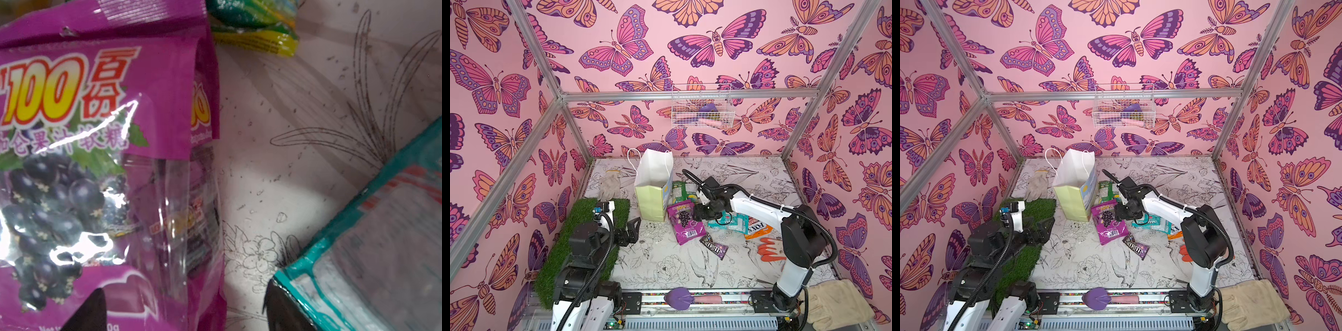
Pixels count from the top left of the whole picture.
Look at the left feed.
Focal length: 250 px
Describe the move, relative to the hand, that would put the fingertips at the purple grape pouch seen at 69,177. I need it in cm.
4.7 centimeters to the left / 3.7 centimeters up / 2.8 centimeters forward.
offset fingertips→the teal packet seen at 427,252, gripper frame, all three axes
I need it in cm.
8.8 centimeters to the right / 2.1 centimeters up / 0.3 centimeters forward.
